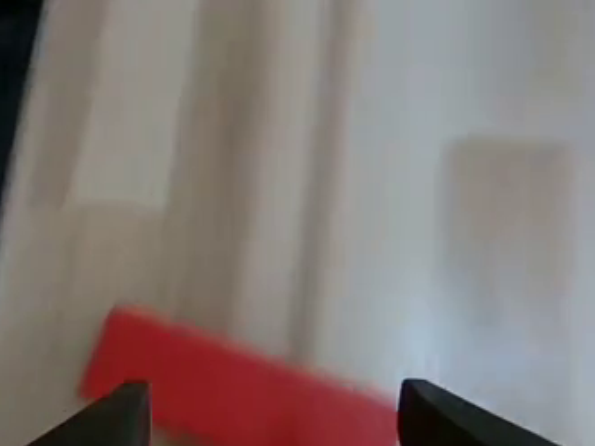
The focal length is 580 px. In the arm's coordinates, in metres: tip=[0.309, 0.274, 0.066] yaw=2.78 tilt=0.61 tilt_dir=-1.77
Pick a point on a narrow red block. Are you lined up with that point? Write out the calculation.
Narrow red block: at (267, 412)
Where the gripper would land if lowered vertically: (277, 420)
Error right in the image ≈ -0.002 m
Error up in the image ≈ 0.002 m
Image right, in the arm's axes = (cos(yaw), sin(yaw)) = (cos(2.78), sin(2.78)) = (-0.935, 0.354)
Image up, in the arm's axes = (-sin(yaw), cos(yaw)) = (-0.354, -0.935)
Move = error right * image right + error up * image up = -0.002 * (-0.935, 0.354) + 0.002 * (-0.354, -0.935) = (0.001, -0.003) m
Target = tip + move = (0.309, 0.274) + (0.001, -0.003) = (0.310, 0.271) m
Distance to move = sqrt(0.001^2 + (-0.003)^2) = 0.003 m
Lined up (within 0.02 m)? 0.003 < 0.02, so yes
